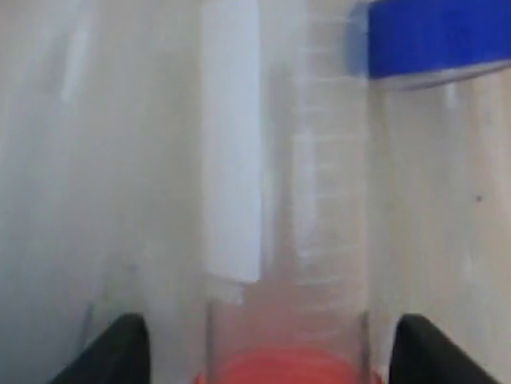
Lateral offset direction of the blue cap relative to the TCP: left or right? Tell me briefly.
Confirmed: right.

